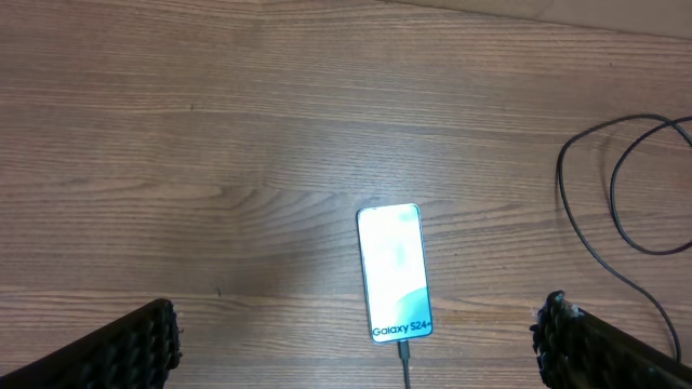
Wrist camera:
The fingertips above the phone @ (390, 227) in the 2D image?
No.
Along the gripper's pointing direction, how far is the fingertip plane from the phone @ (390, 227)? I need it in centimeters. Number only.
29.0
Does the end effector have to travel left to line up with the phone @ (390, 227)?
No.
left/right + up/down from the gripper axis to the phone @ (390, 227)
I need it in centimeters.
right by 5.2, down by 14.8
